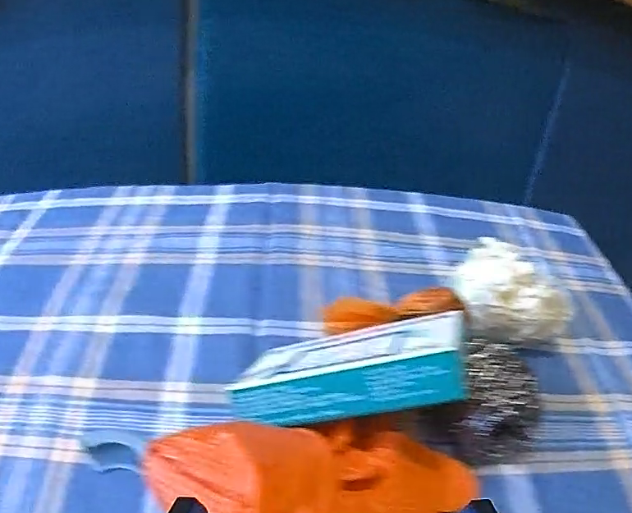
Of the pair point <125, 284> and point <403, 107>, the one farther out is point <403, 107>.
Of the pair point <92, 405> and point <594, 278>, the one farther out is point <594, 278>.
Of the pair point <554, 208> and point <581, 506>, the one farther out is point <554, 208>.
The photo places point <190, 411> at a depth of 22 centimetres.
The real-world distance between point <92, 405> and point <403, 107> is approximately 50 centimetres.
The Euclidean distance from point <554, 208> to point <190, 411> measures 69 centimetres.
